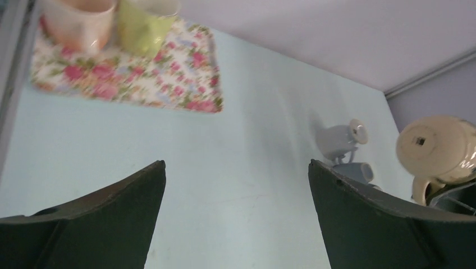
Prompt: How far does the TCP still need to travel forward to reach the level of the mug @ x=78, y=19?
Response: Approximately 23.6 cm.

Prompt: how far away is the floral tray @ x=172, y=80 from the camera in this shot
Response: Maybe 45.0 cm.

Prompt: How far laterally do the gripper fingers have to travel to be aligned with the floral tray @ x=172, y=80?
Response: Around 12.3 cm to the left.

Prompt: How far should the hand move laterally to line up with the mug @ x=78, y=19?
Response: 20.9 cm to the left, more or less.

